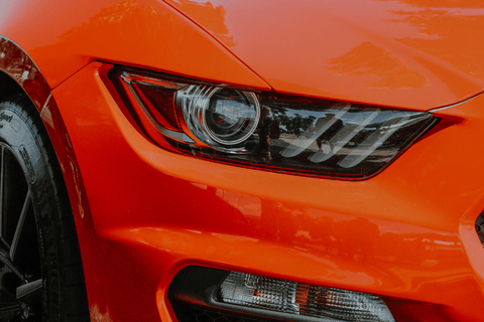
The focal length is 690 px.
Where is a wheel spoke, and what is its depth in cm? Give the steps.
Position in the image: (19, 225)
Endpoints: (10, 259), (29, 189)
Apparent size = √((29 − 10)² + (259 − 189)²) = 73 px
Physical size ≈ 16.2 cm
Distance from the camera = focal length × physical size ÷ apparent size = 690 × 16.2 ÷ 73 = 153.1 cm
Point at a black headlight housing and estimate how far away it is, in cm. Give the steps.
Position in the image: (269, 125)
Endpoints: (127, 104), (414, 140)
Apparent size = √((414 − 127)² + (140 − 104)²) = 289 px
Physical size ≈ 49.9 cm
Distance from the camera = focal length × physical size ÷ apparent size = 690 × 49.9 ÷ 289 = 119.1 cm
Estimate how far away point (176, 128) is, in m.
1.228
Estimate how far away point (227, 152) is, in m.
1.203
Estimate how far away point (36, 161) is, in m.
1.375
